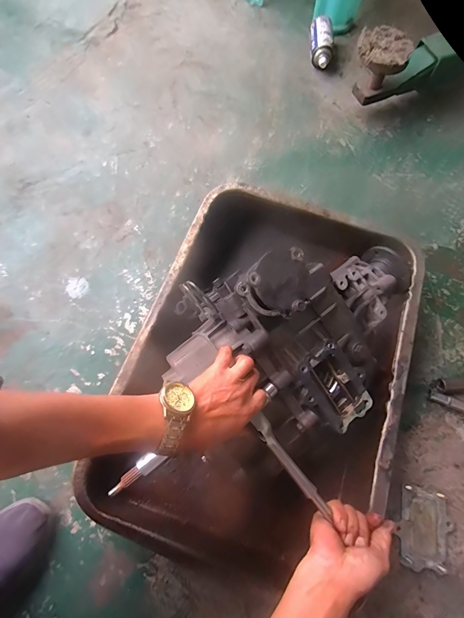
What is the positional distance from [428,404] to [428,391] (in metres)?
0.03

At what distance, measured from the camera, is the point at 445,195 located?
29.60 inches

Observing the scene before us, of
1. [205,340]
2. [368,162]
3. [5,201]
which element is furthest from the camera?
[368,162]

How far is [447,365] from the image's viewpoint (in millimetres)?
626

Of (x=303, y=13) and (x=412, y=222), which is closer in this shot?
(x=412, y=222)

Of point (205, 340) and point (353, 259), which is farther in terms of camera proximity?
point (353, 259)

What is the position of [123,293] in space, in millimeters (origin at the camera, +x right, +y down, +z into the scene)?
(-227, -32, 661)

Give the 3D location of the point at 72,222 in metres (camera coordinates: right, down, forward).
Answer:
(-0.357, -0.193, 0.707)

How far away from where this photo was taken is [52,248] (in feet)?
2.26

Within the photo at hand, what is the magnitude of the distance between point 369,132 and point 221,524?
0.93 m

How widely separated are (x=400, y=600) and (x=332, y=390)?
364mm

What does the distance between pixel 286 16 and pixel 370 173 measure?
60.3cm

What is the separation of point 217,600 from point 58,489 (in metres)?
0.32

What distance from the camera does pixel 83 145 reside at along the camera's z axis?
0.79 m

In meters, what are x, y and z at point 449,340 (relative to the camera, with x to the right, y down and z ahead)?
(0.441, 0.064, 0.643)

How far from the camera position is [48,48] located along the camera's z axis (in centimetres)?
89.3

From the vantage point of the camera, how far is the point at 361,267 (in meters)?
0.54

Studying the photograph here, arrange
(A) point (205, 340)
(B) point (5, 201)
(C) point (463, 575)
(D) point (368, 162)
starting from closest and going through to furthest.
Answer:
(A) point (205, 340), (C) point (463, 575), (B) point (5, 201), (D) point (368, 162)

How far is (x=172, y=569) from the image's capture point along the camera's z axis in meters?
0.51

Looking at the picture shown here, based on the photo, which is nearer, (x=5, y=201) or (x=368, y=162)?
(x=5, y=201)

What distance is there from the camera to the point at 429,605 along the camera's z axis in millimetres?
501

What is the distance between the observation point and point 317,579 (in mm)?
347

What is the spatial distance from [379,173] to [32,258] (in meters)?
0.83
